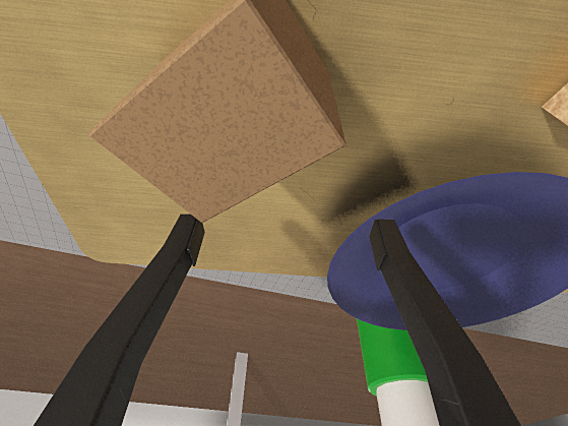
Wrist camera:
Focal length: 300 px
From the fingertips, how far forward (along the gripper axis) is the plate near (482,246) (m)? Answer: About 0.042 meters, forward only.
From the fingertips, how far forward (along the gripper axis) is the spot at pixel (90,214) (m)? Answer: About 0.046 meters, forward only.
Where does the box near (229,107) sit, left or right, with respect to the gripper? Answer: Left, as far as I can tell.
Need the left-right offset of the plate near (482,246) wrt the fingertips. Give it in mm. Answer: 136 millimeters to the right to line up with the plate near (482,246).
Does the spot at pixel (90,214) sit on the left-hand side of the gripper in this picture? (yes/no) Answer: yes
